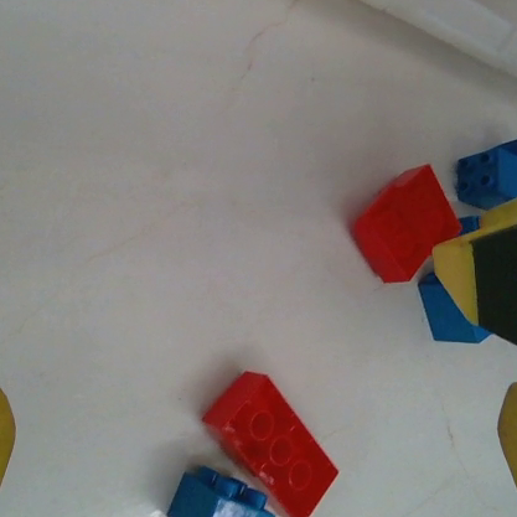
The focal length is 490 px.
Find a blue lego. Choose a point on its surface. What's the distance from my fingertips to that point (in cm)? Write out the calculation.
Where the fingertips would meet: at (254, 410), depth ≈ 9.4 cm
Blue lego: at (217, 499), depth ≈ 18.9 cm
Forward = object depth − fingertip depth = 18.9 − 9.4 = 9.5 cm
Right of the fingertips ≈ -1.3 cm
Down from the fingertips ≈ 7.1 cm
Distance = √(forward² + right² + down²) = √(9.5² + (-1.3)² + 7.1²) = 11.9 cm
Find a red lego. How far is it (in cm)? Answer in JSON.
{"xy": [270, 445], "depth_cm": 21.5}
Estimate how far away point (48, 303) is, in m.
0.20
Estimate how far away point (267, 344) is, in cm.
24.6
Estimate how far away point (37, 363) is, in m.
0.19
